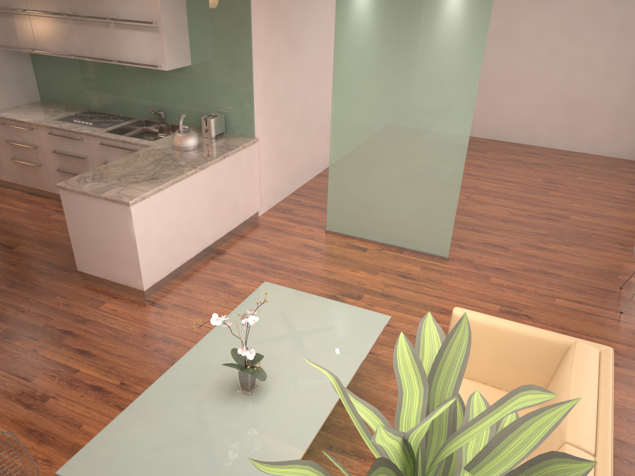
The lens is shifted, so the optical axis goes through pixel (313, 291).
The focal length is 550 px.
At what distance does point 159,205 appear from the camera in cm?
448

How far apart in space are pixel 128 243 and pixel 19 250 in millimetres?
1656

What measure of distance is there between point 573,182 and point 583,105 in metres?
1.65

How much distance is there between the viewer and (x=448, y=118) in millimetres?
4735

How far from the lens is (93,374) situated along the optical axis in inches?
150

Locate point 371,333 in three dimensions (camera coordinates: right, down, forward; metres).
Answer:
(0.35, 0.26, 3.36)

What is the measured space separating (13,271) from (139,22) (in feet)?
8.44

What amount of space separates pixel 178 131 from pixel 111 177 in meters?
0.93

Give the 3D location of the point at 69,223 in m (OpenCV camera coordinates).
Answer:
(-2.04, -0.57, 4.58)

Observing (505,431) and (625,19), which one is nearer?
(505,431)

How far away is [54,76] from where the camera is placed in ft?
21.0

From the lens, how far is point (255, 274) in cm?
504

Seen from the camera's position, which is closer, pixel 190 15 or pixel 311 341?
pixel 311 341

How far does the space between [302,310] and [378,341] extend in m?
0.92

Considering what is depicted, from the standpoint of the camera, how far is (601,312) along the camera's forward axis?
465 centimetres

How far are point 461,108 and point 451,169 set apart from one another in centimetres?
54

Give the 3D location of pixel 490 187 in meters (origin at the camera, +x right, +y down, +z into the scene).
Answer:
(2.30, -1.34, 7.09)

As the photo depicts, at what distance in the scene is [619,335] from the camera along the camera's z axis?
4372 millimetres

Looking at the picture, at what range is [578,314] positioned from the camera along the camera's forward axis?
462cm

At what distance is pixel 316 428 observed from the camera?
268 centimetres

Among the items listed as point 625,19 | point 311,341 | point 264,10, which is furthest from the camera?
point 625,19

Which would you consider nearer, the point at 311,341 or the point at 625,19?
the point at 311,341

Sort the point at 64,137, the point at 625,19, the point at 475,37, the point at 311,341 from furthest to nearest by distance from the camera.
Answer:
1. the point at 625,19
2. the point at 64,137
3. the point at 475,37
4. the point at 311,341
